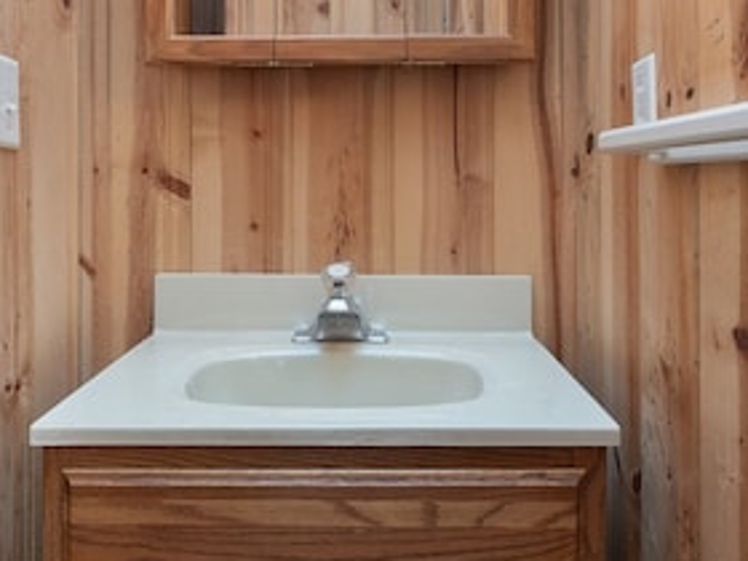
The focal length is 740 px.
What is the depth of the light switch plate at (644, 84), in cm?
98.9
